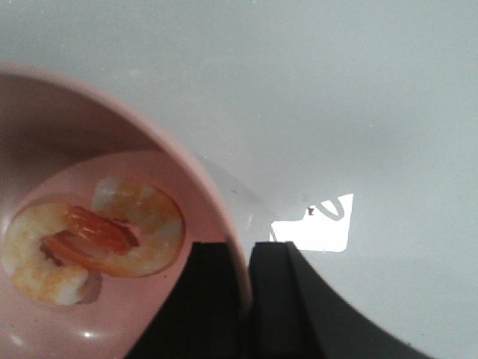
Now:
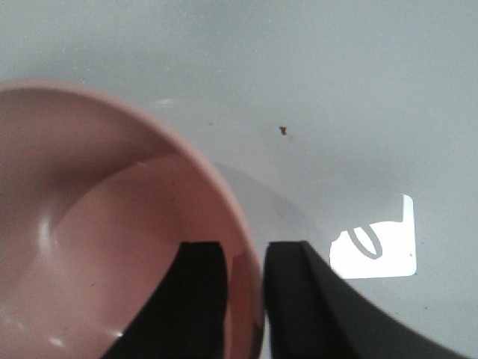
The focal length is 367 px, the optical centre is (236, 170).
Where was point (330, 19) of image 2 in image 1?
[376, 98]
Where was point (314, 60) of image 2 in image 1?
[350, 138]
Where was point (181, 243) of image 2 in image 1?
on the gripper
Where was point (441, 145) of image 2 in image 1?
[454, 244]
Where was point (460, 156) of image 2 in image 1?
[469, 257]
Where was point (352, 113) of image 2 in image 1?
[376, 198]
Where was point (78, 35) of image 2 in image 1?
[78, 55]
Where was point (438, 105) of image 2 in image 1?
[461, 205]
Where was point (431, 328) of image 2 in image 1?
out of view
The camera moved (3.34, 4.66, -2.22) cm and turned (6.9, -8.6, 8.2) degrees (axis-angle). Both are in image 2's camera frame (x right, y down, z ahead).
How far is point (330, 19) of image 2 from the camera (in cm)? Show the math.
Same point in image 1: (376, 98)
Lens distortion: small
Corrected for the turn = (376, 98) rotated by (-6.9, 8.6, -8.2) degrees = (430, 115)
Disparity in x = 430 - 330 = 100 px
Pixels from centre = 430 - 236 = 194 px
Depth = (focal length * move right - pixels from centre * move ahead) / disparity = (367 * 3.34 - 194 * (-2.22)) / 100 = (1225.78 - (-430.68)) / 100 = 1656.46 / 100 = 16.6 cm
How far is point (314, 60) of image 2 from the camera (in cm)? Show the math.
Same point in image 1: (350, 138)
Lens distortion: small
Corrected for the turn = (350, 138) rotated by (-6.9, 8.6, -8.2) degrees = (410, 161)
Disparity in y = 161 - 60 = 101 px
Pixels from centre = 161 - 170 = -9 px
Depth = (focal length * move down - pixels from centre * move ahead) / disparity = (367 * 4.66 - (-9) * (-2.22)) / 101 = (1710.22 - 19.98) / 101 = 1690.24 / 101 = 16.7 cm
